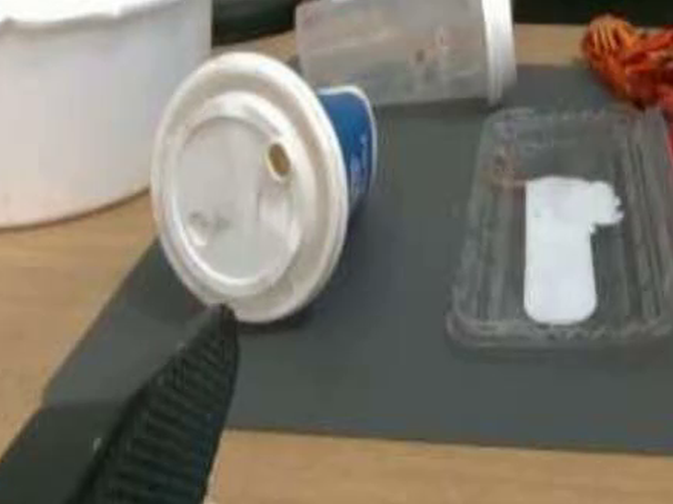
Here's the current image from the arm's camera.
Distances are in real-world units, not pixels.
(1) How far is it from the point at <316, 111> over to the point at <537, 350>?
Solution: 12.3 centimetres.
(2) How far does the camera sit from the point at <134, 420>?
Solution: 9.4 centimetres.
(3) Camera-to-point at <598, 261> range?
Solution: 36.5 centimetres.
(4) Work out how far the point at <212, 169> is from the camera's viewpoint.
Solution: 33.6 centimetres.
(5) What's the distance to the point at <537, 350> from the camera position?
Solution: 32.2 centimetres.
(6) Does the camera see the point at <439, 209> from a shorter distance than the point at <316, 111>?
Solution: No.
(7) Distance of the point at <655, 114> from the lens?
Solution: 43.8 centimetres.
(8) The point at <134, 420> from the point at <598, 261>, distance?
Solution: 31.3 centimetres.
